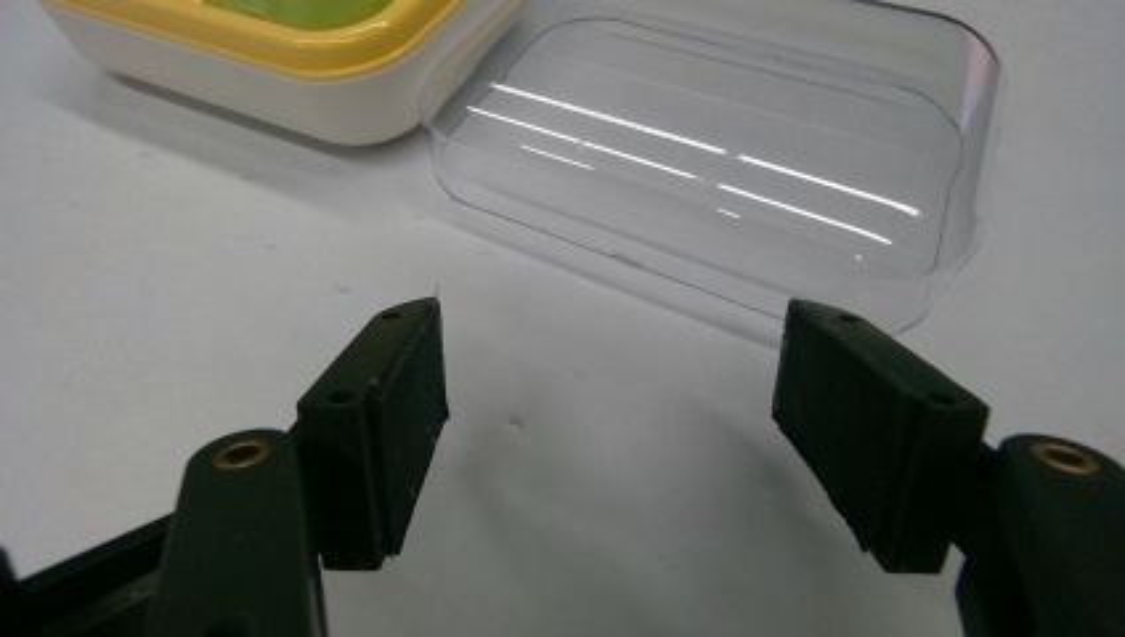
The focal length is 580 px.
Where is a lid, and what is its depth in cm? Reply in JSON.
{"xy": [733, 149], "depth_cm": 15.7}
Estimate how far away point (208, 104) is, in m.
0.18
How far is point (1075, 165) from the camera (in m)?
0.15
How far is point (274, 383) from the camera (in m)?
0.12
